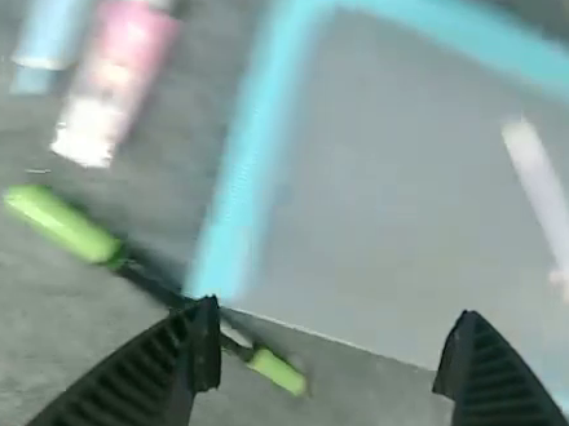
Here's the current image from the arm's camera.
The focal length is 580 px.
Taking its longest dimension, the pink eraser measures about 6.1 cm.
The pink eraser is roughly 2.3 cm across.
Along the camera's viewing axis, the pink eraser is 18.9 cm out.
